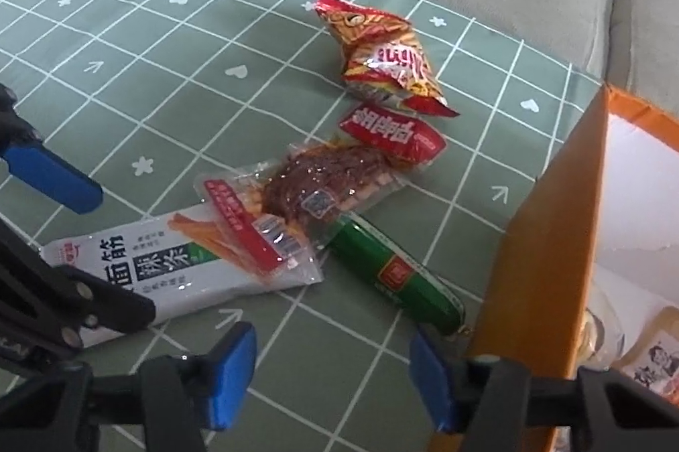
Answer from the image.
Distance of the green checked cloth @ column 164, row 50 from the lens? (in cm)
The depth is 33.0 cm.

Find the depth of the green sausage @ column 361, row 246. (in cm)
I'd estimate 24.2 cm.

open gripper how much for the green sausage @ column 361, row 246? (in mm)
22 mm wide.

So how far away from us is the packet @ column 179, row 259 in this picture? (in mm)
Around 235 mm.

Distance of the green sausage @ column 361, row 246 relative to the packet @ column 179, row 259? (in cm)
About 8.9 cm.

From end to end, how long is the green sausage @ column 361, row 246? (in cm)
7.7 cm or so.

